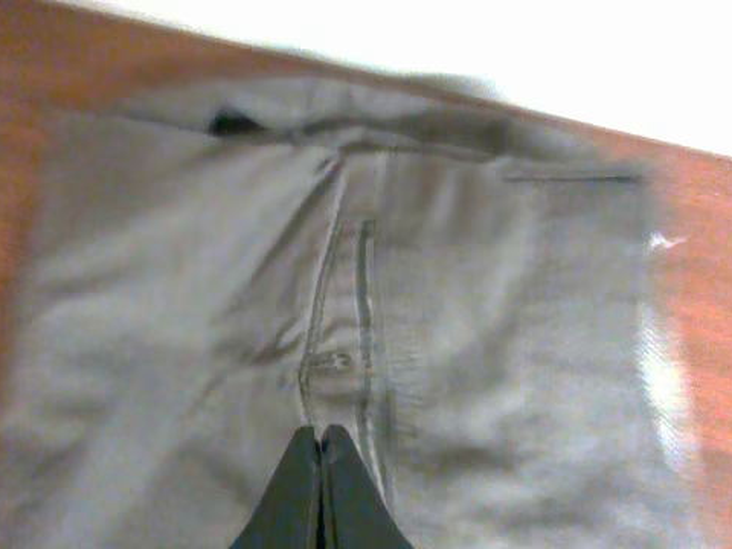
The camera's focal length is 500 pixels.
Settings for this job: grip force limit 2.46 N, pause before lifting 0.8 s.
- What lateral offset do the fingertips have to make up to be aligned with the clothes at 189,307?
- left: 2.5 inches
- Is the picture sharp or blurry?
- Fairly blurry overall
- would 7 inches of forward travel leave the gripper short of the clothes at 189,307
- no
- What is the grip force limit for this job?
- 2.46 N
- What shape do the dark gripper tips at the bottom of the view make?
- Together they form a triangle that points upward.
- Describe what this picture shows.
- A grey-brown garment with stitched seams lies on a reddish-brown wood-like surface, with dark gripper tips at the bottom edge and a bright white area at the top.
